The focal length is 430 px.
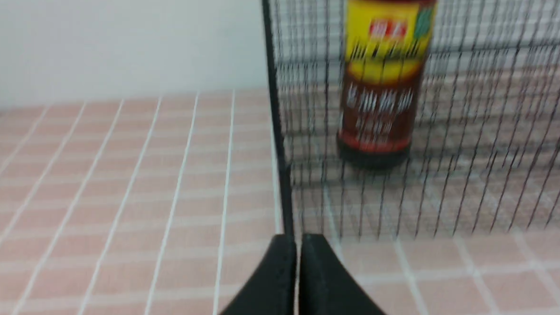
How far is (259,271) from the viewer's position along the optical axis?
0.093 metres

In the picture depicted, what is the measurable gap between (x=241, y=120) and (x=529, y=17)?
0.396m

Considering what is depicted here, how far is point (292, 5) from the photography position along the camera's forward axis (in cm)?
51.2

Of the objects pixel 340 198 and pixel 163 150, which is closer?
pixel 340 198

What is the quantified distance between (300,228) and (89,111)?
34.8 centimetres

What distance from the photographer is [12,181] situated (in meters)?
0.445

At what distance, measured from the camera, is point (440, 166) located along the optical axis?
17.25 inches

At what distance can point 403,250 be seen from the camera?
35.1cm

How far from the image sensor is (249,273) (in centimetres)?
33.6

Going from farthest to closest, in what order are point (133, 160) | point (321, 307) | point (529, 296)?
point (133, 160) > point (529, 296) > point (321, 307)

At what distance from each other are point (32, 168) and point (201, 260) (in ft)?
0.787

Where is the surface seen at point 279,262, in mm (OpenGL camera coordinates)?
(0, -24, -96)

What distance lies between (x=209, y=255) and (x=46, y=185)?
7.96 inches

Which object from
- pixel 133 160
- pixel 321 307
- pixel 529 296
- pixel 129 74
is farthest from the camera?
pixel 129 74

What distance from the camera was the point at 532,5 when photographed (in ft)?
1.779

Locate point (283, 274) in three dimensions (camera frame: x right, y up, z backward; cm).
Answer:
(0.1, -2.5, -9.1)

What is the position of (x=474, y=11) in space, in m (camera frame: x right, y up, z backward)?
(0.244, 0.183, -0.534)

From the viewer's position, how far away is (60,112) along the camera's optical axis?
0.564m

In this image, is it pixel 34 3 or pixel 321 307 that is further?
pixel 34 3

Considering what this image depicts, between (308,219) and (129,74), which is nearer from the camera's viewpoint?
(308,219)

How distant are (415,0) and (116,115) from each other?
0.406 meters

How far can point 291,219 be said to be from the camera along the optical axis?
32.4cm

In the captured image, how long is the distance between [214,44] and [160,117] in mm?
121
